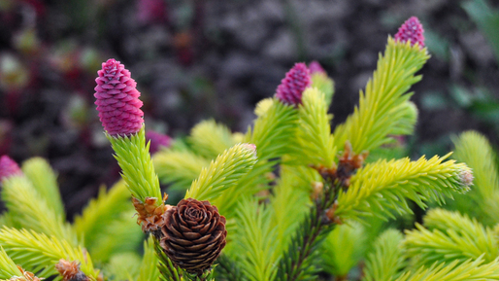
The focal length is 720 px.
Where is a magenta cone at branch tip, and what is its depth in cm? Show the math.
Location: (117, 100)
Edge pixels: (108, 59), (126, 135)
Span in the image = √((126 - 108)² + (135 - 59)²) = 78 px
Actual span ≈ 2.2 cm
Depth = focal length · actual span / span in the image = 720 · 2.2 / 78 = 20.3 cm
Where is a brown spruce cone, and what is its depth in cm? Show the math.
Location: (193, 234)
Edge pixels: (192, 273), (194, 199)
Span in the image = √((194 - 192)² + (273 - 199)²) = 74 px
Actual span ≈ 2.0 cm
Depth = focal length · actual span / span in the image = 720 · 2.0 / 74 = 19.5 cm
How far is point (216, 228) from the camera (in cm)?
19.8
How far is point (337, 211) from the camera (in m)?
0.241
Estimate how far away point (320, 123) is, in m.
0.239
